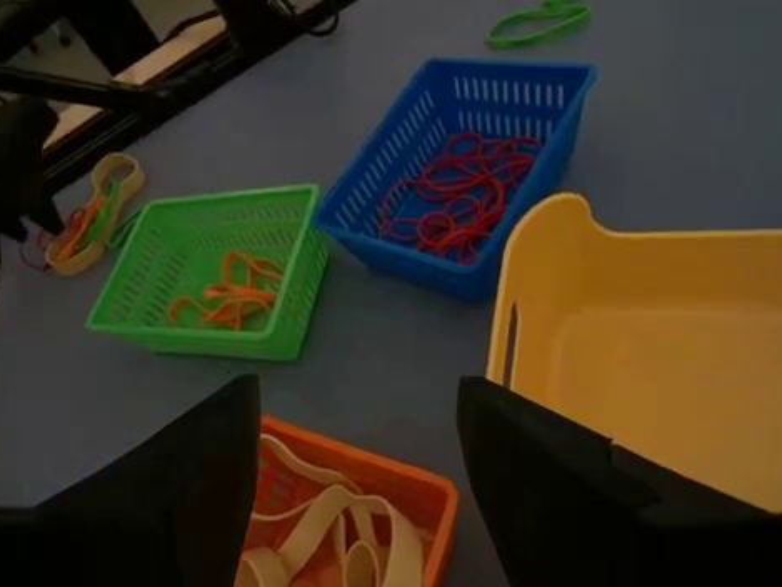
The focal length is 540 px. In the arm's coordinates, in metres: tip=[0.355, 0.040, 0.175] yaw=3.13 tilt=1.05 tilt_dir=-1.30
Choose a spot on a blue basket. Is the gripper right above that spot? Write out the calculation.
Blue basket: pixel (359, 159)
Going straight down, the gripper lands at: (514, 555)
Error right in the picture ≈ -0.040 m
Error up in the picture ≈ 0.226 m
Picture right, in the arm's axes = (cos(yaw), sin(yaw)) = (cos(3.13), sin(3.13)) = (-1.000, 0.012)
Picture up, in the arm's axes = (-sin(yaw), cos(yaw)) = (-0.012, -1.000)
Move = error right × picture right + error up × picture up = -0.040 × (-1.000, 0.012) + 0.226 × (-0.012, -1.000) = (0.037, -0.226) m
Target = tip + move = (0.355, 0.040) + (0.037, -0.226) = (0.392, -0.186) m
Distance to move = √(0.037² + (-0.226)²) = 0.229 m
Lined up (within 0.02 m)? 0.229 ≥ 0.02, so no
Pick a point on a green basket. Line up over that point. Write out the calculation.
Green basket: pixel (137, 274)
Going straight down, the gripper lands at: (514, 555)
Error right in the picture ≈ -0.221 m
Error up in the picture ≈ 0.201 m
Picture right, in the arm's axes = (cos(yaw), sin(yaw)) = (cos(3.13), sin(3.13)) = (-1.000, 0.012)
Picture up, in the arm's axes = (-sin(yaw), cos(yaw)) = (-0.012, -1.000)
Move = error right × picture right + error up × picture up = -0.221 × (-1.000, 0.012) + 0.201 × (-0.012, -1.000) = (0.219, -0.204) m
Target = tip + move = (0.355, 0.040) + (0.219, -0.204) = (0.574, -0.164) m
Distance to move = √(0.219² + (-0.204)²) = 0.299 m
Lined up before moving (within 0.02 m)? 0.299 ≥ 0.02, so no
